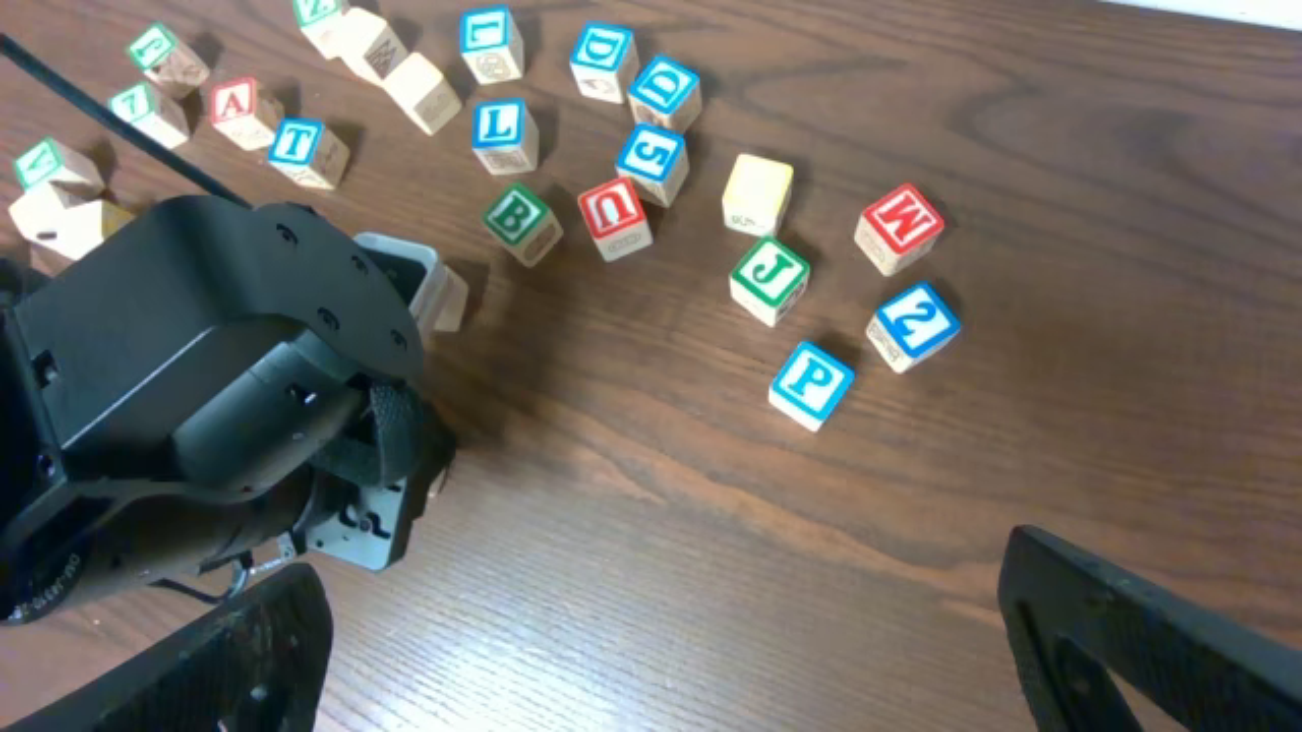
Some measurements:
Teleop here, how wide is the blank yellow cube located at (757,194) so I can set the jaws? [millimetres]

Around 32 mm, I'd say.

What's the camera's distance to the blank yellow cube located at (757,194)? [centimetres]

34.5 cm or so.

